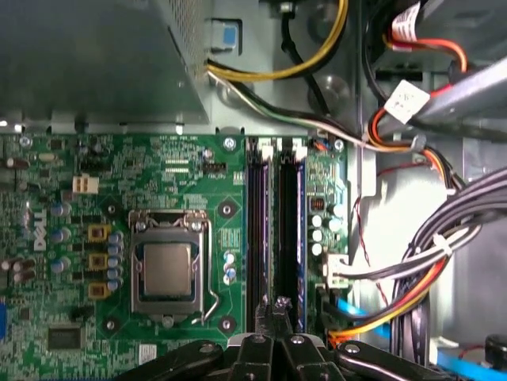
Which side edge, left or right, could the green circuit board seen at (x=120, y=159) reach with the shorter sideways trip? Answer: Left.
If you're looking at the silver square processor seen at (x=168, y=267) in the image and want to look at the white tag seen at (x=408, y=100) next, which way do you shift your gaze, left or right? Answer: Right.
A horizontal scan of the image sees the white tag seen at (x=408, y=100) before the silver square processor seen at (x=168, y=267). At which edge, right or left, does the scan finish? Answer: Left.
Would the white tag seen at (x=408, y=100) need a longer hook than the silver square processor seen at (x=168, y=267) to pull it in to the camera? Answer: No.
